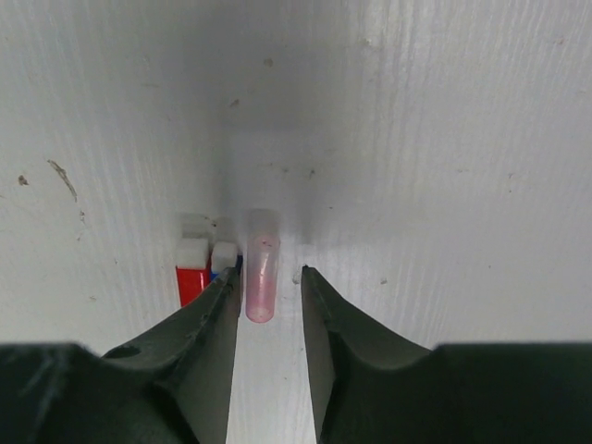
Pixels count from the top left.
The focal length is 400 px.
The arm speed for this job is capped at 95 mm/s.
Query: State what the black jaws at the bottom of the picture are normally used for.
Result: Gripping and picking up objects
Query: Length of the straight line joining the spot at [93, 229] and the spot at [165, 43]? Tell me briefly.
Result: 7.9 cm or so.
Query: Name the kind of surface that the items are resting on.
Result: A pale, scuffed flat surface
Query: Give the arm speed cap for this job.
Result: 95 mm/s
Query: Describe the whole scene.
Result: Two black gripper fingers reach in from the bottom of the view over a pale, scuffed surface. Between and beside them are a translucent pinkish cylinder, a red piece with a whitish end and a blue piece with a whitish end. The rest of the surface is empty apart from small marks, specks and a soft shadow.
